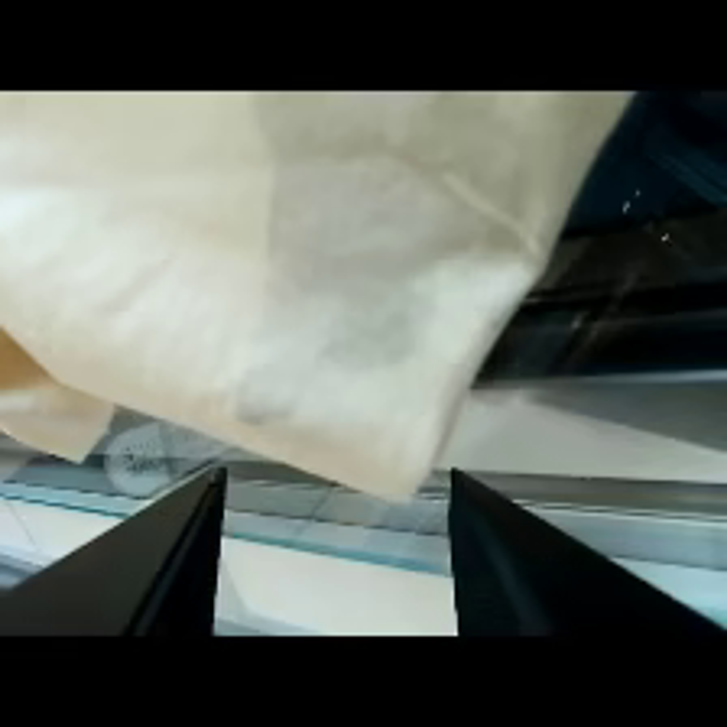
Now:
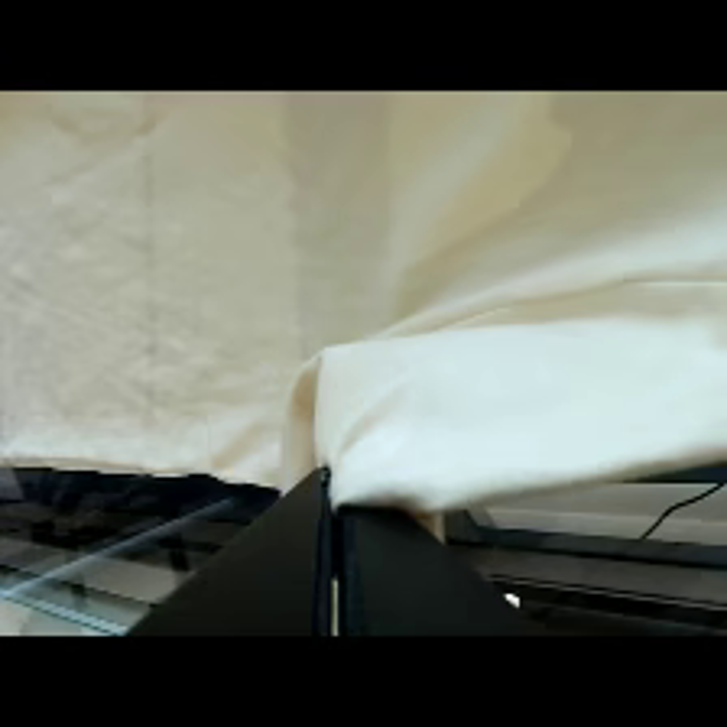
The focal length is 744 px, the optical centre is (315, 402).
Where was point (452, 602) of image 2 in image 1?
on the gripper
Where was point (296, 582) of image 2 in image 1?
on the gripper
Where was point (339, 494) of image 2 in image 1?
moved
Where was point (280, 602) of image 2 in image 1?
on the gripper
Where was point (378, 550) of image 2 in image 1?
on the gripper
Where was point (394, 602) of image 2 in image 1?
on the gripper
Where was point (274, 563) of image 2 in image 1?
on the gripper
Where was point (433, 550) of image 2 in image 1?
on the gripper
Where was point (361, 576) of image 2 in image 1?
on the gripper
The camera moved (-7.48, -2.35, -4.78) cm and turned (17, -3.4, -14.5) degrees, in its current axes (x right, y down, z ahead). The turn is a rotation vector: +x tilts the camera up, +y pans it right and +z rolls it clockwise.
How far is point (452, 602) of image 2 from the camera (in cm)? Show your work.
In image 1: it moves with the camera, so can't triangulate
Estimated depth ≈ 10.5 cm
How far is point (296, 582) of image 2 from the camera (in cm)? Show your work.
In image 1: it moves with the camera, so can't triangulate
Estimated depth ≈ 11.1 cm
